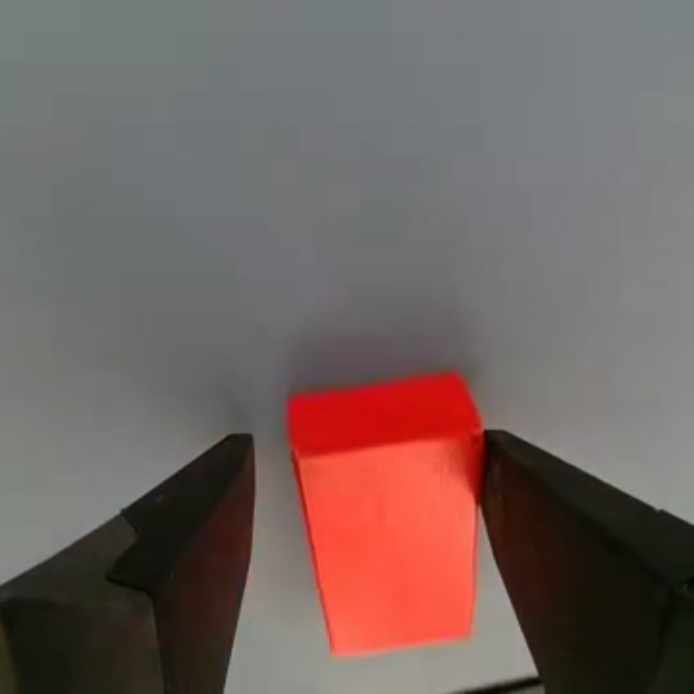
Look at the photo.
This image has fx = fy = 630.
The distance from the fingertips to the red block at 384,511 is 0.4 in.
